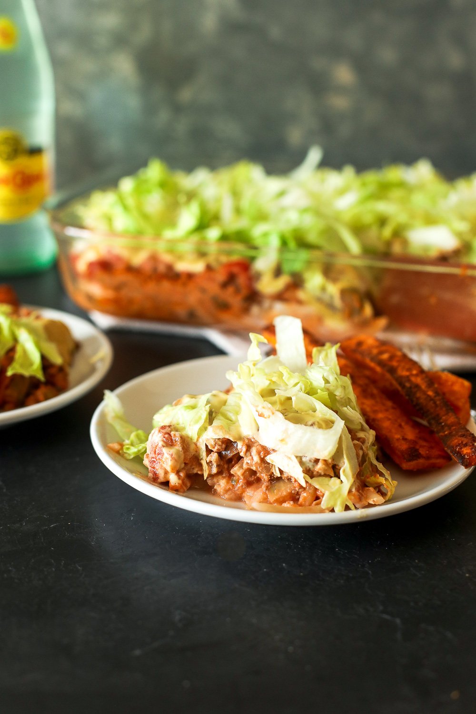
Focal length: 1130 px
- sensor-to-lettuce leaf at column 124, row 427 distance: 55 centimeters
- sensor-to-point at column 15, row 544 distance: 52 centimeters
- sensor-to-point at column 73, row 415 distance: 65 centimeters
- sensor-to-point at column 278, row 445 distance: 50 centimeters
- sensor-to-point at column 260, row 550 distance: 51 centimeters
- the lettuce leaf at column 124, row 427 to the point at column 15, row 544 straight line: 8 centimeters
